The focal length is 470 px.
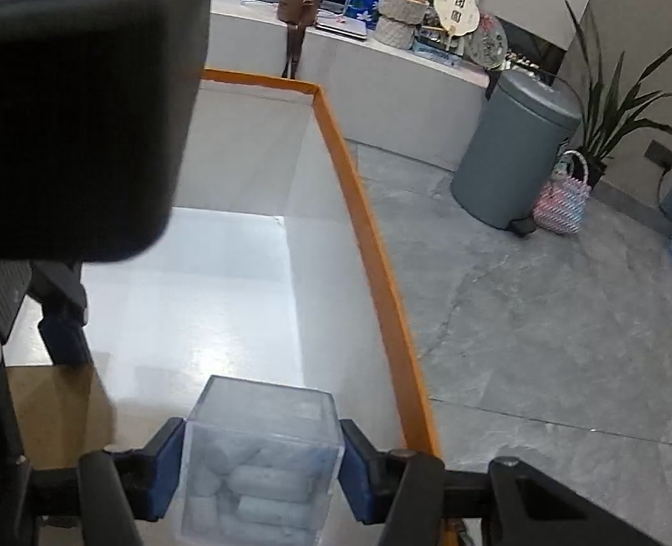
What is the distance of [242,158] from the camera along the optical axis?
1.076 ft

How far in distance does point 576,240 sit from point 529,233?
280 millimetres

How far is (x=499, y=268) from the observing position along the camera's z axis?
1.177 meters

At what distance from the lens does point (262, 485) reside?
110mm

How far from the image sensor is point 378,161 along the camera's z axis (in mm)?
1383

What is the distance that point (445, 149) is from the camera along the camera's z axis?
1.417 metres

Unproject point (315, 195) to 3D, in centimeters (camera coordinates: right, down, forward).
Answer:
(-1.2, -4.7, 28.6)

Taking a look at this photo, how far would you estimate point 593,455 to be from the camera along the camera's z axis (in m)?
0.835

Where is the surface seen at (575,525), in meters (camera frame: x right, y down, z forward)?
(0.040, 0.038, 0.061)

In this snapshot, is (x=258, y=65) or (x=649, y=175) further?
(x=649, y=175)

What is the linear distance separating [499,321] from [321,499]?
99.6cm

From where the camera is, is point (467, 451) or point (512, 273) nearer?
point (467, 451)

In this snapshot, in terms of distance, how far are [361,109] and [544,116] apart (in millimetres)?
531

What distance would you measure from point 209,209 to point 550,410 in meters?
0.828

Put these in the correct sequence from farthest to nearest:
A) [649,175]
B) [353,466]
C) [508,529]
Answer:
[649,175] → [353,466] → [508,529]

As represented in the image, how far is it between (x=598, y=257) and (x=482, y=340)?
2.488 ft

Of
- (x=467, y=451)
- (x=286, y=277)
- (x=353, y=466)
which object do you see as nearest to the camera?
(x=353, y=466)

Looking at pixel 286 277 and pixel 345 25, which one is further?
pixel 345 25

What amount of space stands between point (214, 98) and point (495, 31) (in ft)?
4.582

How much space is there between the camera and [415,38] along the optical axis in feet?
4.279

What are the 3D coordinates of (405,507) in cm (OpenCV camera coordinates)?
(1.3, 3.9, 7.4)

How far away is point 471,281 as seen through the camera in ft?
3.623

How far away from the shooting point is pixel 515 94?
1.095m
